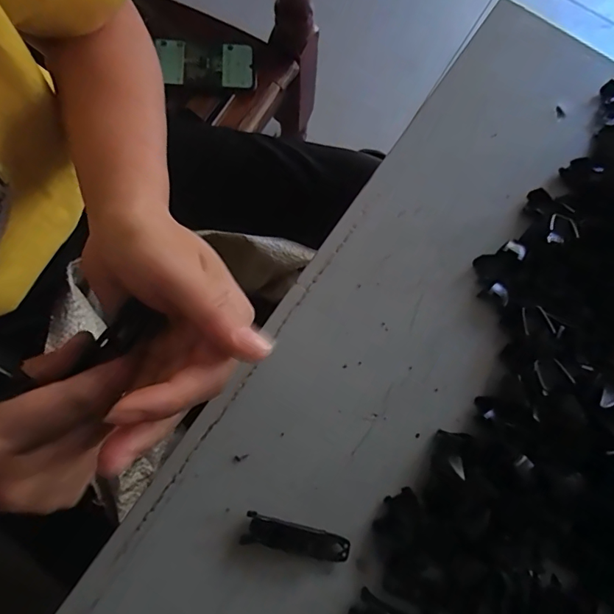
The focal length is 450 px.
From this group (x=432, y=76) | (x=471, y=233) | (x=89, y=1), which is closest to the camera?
(x=89, y=1)

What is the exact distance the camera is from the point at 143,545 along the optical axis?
0.902 ft

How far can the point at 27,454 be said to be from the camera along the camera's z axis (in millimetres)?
187

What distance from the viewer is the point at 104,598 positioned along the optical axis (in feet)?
0.88

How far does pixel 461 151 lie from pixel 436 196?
0.04 meters

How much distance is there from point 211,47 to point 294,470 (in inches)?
24.24

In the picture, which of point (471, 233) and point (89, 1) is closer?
point (89, 1)

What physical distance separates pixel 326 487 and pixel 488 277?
0.18 m

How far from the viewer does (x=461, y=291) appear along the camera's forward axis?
32.2 cm

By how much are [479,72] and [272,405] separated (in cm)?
31.0

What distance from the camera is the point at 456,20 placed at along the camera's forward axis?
4.015ft

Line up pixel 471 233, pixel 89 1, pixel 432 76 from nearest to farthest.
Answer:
pixel 89 1, pixel 471 233, pixel 432 76

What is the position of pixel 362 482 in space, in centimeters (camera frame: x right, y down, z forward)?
(3.5, 11.1, 28.7)

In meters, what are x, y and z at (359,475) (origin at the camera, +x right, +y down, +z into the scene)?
(0.034, 0.107, 0.289)

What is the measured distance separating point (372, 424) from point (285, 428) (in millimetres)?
58

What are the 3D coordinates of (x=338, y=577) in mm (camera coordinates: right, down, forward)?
(19, 165, 276)

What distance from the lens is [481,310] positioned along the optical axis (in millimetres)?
319

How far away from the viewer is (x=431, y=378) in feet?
1.01

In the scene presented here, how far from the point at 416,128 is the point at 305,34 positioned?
0.40m

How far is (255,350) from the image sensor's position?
7.25 inches

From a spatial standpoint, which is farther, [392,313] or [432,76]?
[432,76]

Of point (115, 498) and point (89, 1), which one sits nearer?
point (89, 1)

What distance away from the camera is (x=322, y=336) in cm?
31.0
